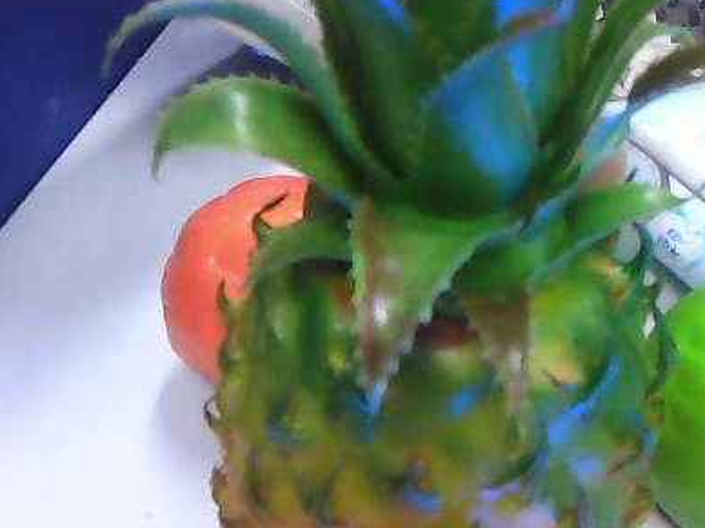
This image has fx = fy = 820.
Operator: What's the depth of the surface at (257, 340) in this frame in mm?
Robot: 159 millimetres
Operator: I want to know how far the surface at (177, 185) is from the camera. (Unit: mm)
Robot: 406 millimetres
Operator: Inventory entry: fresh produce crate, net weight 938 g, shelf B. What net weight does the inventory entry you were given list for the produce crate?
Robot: The entry lists a net weight of 938 g.
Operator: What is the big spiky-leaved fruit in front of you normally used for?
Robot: Eating or making juice
Operator: which of the surface at (79, 269) and the surface at (202, 351) does the camera see from farther away
Robot: The surface at (79, 269)
Operator: Checking: how far is the pineapple at pixel (431, 449) from my camera right now in mm?
Robot: 143 millimetres
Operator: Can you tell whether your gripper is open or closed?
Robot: No, my gripper isn't visible in this view, so I can't tell.
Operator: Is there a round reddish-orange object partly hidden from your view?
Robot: Yes, there is.
